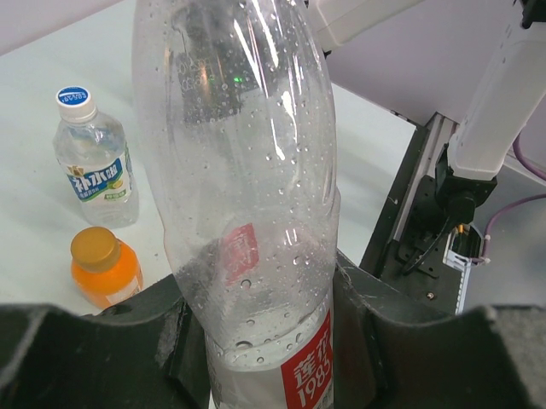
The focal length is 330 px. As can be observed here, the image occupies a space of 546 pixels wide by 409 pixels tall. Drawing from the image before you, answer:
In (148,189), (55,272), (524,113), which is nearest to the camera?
(524,113)

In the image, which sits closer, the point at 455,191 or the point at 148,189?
the point at 455,191

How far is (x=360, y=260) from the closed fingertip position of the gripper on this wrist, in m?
0.379

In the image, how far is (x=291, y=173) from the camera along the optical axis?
87 mm

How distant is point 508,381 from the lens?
2.9 centimetres

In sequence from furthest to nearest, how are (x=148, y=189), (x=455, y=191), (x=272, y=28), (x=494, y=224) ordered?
(x=494, y=224)
(x=148, y=189)
(x=455, y=191)
(x=272, y=28)

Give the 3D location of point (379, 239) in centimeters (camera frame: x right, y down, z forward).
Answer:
(16.4, 5.1, 52.9)

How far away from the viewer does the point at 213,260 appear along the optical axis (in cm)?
7.9

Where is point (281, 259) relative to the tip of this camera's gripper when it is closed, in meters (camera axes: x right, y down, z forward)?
(0.003, -0.005, -0.067)

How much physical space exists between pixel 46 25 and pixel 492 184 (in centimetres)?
80.9

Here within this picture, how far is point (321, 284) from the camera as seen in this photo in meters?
0.091

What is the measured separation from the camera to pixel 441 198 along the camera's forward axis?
465mm

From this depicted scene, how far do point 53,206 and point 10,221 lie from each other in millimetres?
50

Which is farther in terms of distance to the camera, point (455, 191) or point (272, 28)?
point (455, 191)

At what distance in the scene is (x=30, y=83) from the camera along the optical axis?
556mm

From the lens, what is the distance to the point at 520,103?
338mm

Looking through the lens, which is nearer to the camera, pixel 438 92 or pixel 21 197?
pixel 21 197

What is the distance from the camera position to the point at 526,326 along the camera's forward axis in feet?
0.114

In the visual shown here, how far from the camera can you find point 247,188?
84 millimetres

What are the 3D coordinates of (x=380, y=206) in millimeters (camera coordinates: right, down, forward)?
(177, -1, 566)

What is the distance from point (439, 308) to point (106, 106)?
0.617 meters

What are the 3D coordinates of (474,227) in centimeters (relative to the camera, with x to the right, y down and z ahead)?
(34.6, 3.5, 57.6)

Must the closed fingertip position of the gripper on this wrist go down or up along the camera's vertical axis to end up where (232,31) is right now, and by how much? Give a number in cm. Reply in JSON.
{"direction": "up", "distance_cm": 6.0}

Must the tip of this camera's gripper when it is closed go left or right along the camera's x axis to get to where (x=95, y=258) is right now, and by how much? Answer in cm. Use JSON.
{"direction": "left", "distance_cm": 16.6}

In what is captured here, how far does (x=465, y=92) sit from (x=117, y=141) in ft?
2.210

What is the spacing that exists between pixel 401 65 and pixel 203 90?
2.425 ft

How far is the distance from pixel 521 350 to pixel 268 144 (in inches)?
2.55
